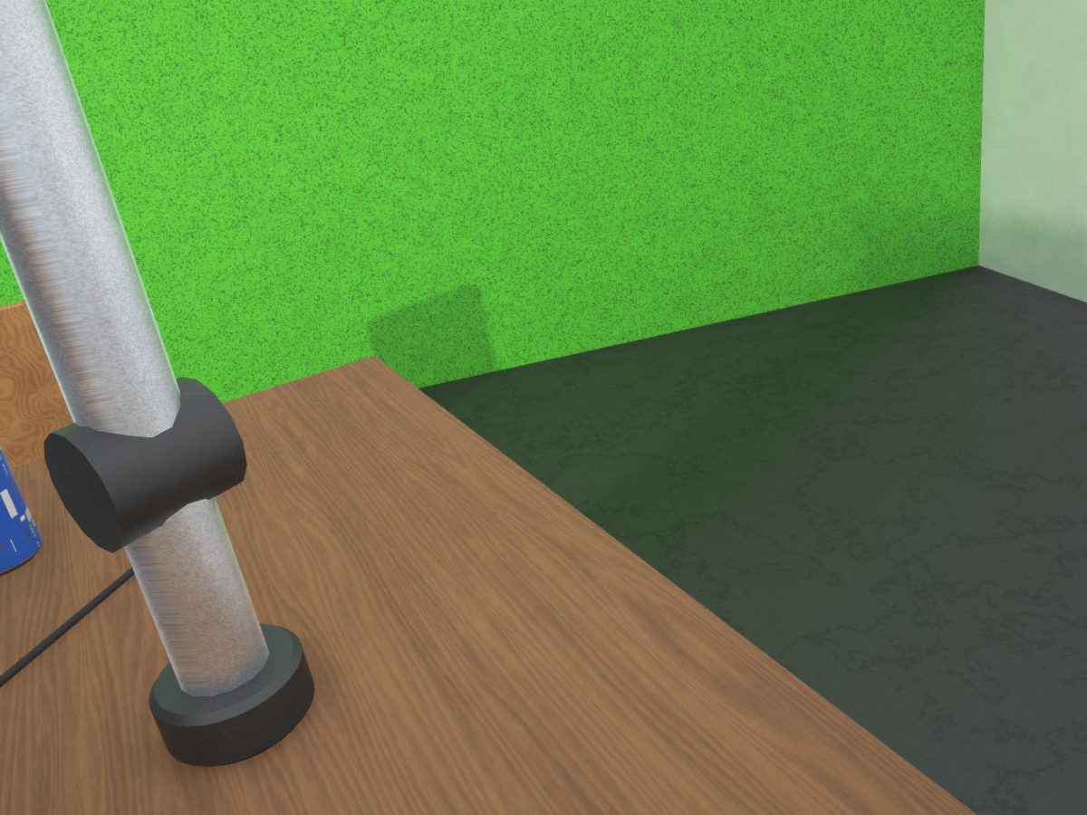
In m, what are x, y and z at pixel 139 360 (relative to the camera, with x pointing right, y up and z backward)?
(-0.185, 0.021, -0.415)

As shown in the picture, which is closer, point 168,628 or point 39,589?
point 168,628

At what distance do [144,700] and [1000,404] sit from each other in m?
2.363

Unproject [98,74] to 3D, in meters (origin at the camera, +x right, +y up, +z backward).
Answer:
(-1.326, 0.992, -2.701)

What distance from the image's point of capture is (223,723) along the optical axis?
464 millimetres

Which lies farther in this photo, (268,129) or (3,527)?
(268,129)

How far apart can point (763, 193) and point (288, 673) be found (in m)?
3.007

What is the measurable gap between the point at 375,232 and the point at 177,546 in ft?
8.783

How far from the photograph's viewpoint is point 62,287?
0.390m

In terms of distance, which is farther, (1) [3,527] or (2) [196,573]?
(1) [3,527]

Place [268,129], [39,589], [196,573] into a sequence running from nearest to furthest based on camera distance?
[196,573] < [39,589] < [268,129]

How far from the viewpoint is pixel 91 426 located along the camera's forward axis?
0.417 meters

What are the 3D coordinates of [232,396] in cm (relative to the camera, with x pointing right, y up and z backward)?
(-107.2, 3.9, -312.4)

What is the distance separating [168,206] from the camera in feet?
9.411

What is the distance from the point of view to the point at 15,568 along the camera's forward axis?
28.38 inches

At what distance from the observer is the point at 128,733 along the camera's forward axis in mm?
515

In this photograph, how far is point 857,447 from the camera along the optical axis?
90.92 inches

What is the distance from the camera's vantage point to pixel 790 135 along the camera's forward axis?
315.0 cm

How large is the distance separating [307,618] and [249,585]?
0.075m

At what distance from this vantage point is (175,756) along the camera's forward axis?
1.578ft

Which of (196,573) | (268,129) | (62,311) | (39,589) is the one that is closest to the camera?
(62,311)

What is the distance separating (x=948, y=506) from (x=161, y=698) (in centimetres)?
187.2

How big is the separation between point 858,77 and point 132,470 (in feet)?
10.527
